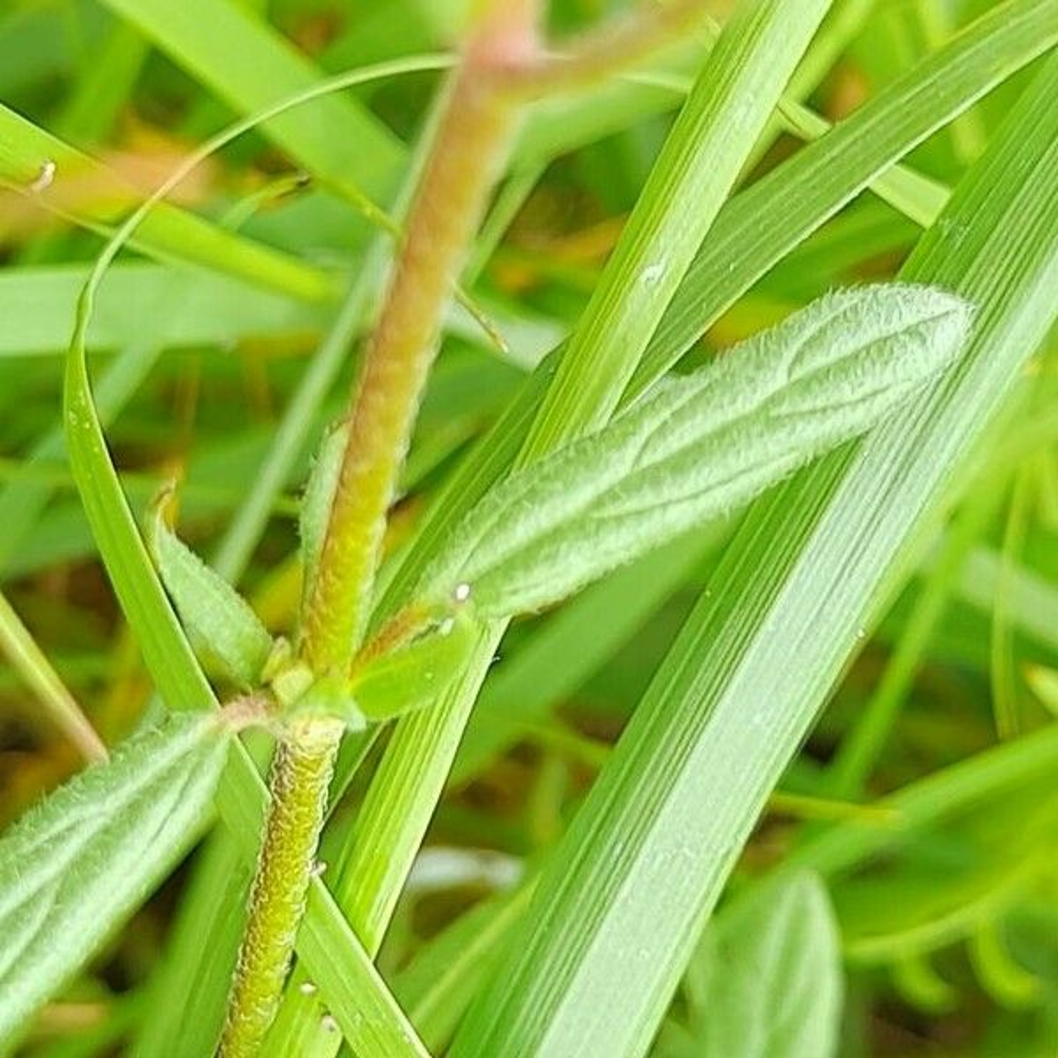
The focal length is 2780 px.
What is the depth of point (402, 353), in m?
0.107
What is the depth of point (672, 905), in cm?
16.1
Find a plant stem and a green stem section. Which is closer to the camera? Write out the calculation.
Plant stem: at (281, 882), depth ≈ 13.9 cm
Green stem section: at (409, 339), depth ≈ 10.6 cm
Compare the depths: 10.6 < 13.9
Answer: green stem section
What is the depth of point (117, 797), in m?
0.133
